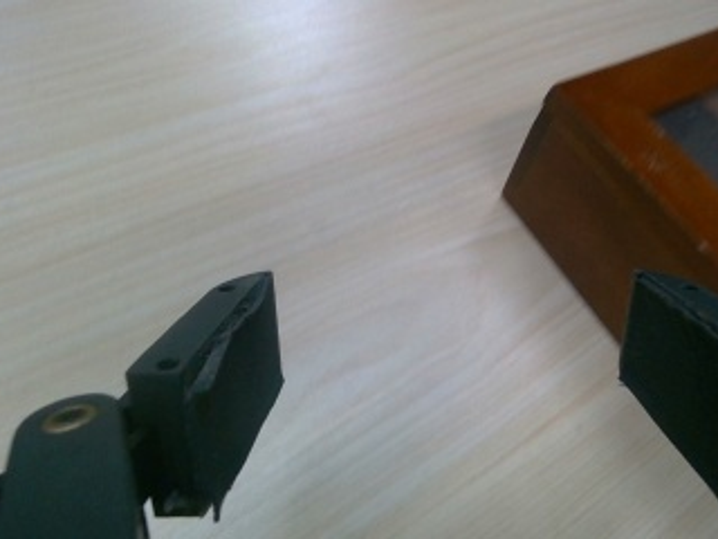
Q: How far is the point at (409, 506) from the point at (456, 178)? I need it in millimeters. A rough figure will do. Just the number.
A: 135
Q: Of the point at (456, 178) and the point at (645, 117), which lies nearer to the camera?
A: point at (645, 117)
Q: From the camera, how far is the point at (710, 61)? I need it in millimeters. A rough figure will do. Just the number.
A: 176
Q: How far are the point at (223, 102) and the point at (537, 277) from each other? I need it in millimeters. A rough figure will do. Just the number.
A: 163
